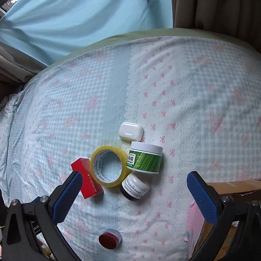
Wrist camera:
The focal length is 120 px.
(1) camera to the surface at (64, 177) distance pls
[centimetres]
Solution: It's 32.5 cm away.
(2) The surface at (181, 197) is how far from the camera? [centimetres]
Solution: Close to 22.5 cm.
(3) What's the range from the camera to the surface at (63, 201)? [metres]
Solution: About 0.069 m from the camera.
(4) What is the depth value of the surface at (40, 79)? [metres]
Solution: Close to 0.538 m.
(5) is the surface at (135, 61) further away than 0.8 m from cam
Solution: no
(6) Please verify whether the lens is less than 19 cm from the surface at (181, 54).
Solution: no
